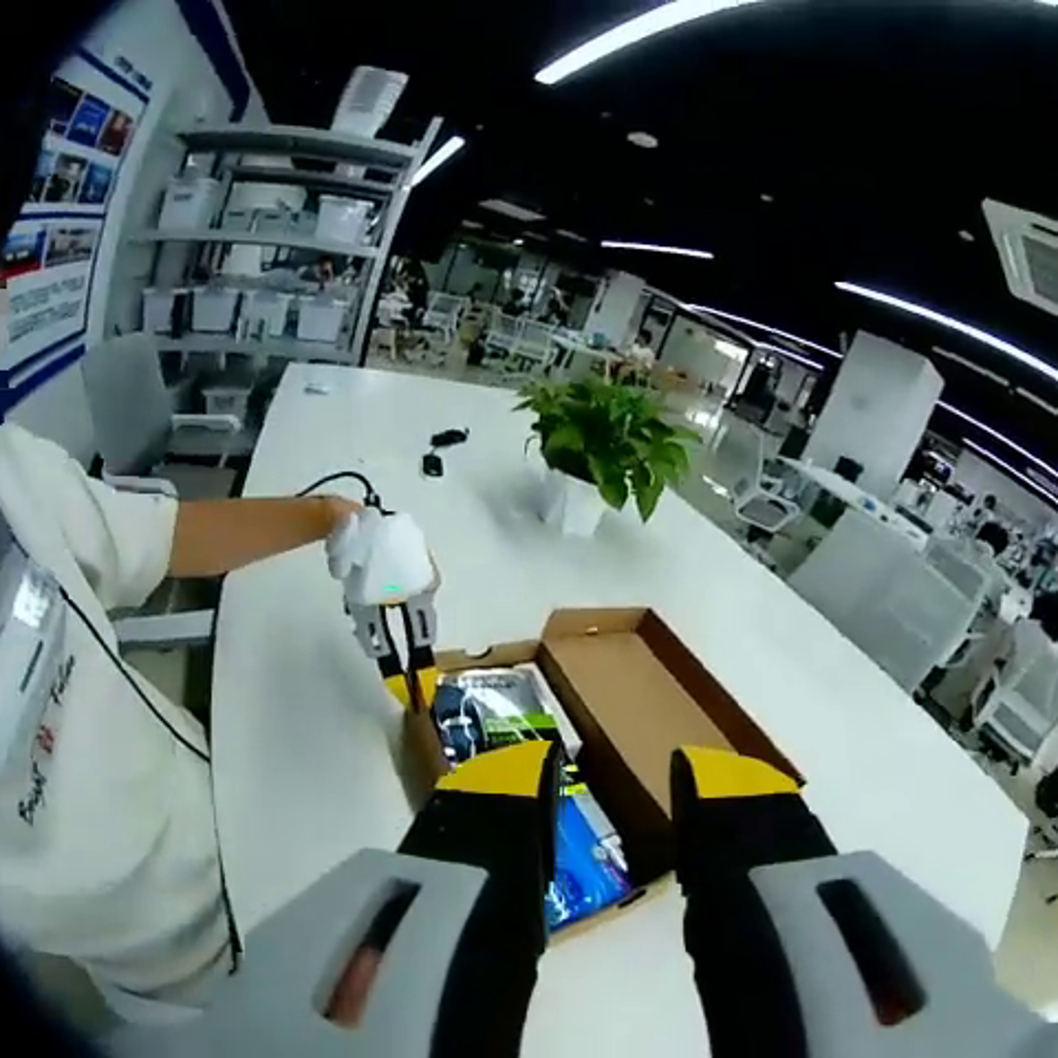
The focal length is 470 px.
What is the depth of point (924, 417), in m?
4.471
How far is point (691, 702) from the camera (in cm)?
51.5
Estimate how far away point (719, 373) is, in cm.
535.9
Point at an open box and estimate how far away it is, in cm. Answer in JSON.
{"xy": [629, 695], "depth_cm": 48.0}
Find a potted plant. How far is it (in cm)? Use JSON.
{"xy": [596, 452], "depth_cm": 83.9}
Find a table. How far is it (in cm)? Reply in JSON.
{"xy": [298, 684], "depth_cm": 41.0}
